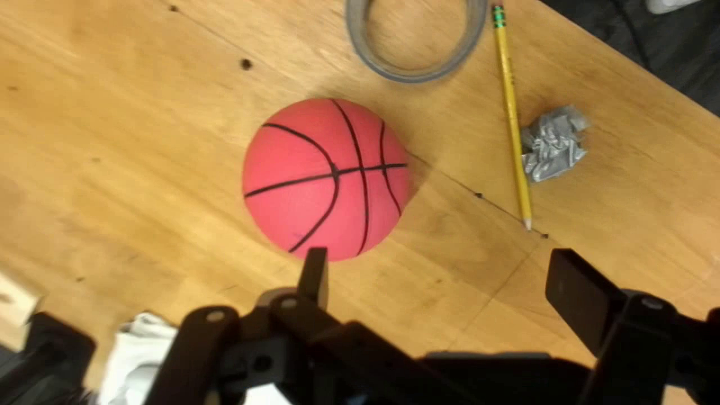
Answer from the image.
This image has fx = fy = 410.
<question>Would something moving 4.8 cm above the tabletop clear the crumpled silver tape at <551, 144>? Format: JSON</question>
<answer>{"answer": true}</answer>
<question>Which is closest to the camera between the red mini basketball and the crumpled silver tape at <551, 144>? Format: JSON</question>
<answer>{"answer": "red mini basketball"}</answer>
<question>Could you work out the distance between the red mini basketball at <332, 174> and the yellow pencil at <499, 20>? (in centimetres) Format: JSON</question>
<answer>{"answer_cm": 17.0}</answer>
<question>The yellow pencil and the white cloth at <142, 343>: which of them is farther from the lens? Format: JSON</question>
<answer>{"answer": "white cloth"}</answer>
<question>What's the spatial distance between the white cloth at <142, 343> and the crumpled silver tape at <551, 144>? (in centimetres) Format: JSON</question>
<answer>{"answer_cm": 45.7}</answer>
